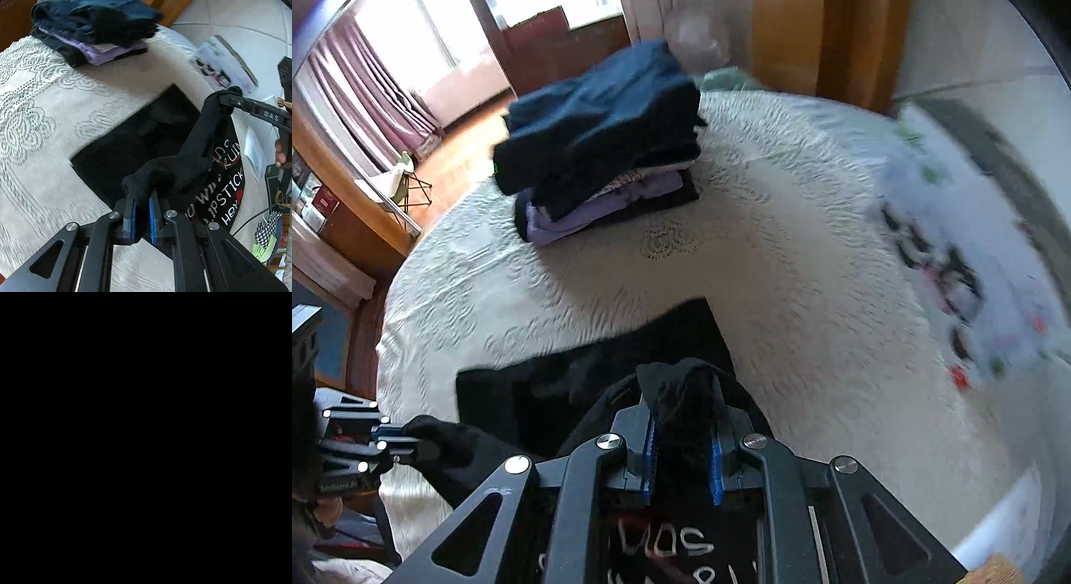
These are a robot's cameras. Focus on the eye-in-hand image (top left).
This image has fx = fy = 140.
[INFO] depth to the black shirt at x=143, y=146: 161 millimetres.
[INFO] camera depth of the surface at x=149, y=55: 230 millimetres.
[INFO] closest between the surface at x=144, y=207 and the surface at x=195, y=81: The surface at x=144, y=207.
